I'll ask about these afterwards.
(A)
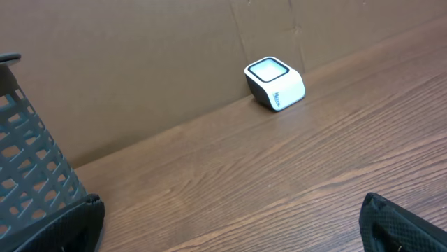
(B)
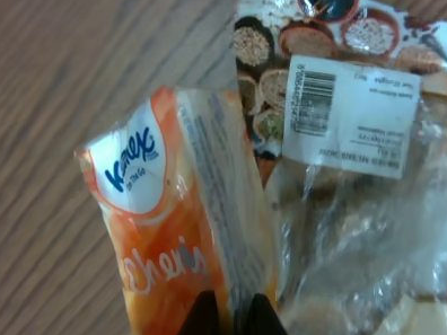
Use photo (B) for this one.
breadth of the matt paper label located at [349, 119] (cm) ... 4.8
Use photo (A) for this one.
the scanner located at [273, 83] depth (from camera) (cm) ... 48.7
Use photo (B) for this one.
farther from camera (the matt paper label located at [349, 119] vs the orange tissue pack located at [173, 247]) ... matt paper label
